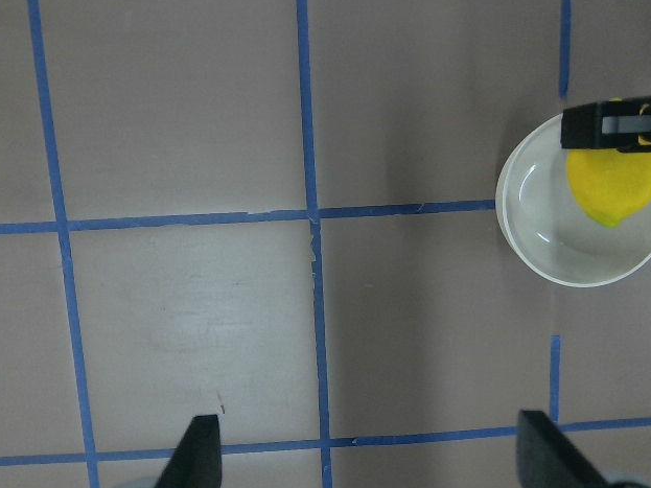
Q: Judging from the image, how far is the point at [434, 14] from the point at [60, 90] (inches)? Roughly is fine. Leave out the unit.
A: 14
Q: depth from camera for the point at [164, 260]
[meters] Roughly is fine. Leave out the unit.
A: 0.47
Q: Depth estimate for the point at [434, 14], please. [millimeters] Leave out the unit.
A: 445
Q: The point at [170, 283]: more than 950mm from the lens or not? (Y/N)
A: N
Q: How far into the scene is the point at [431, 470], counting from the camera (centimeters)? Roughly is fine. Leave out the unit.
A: 51
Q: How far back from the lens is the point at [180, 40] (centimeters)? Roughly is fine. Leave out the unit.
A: 44
